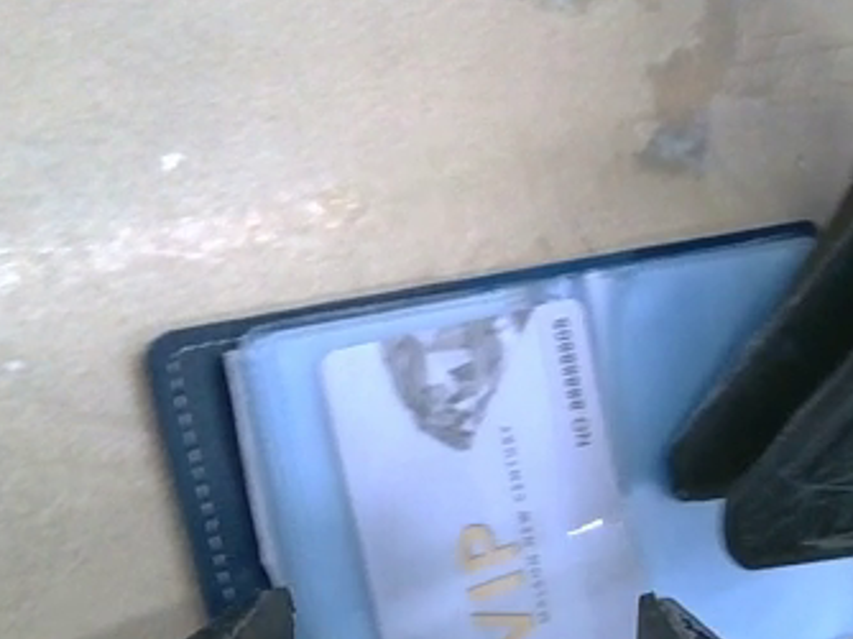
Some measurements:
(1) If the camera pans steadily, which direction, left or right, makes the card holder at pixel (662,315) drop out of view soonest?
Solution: Left
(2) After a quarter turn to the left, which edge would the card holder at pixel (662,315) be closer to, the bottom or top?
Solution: Top
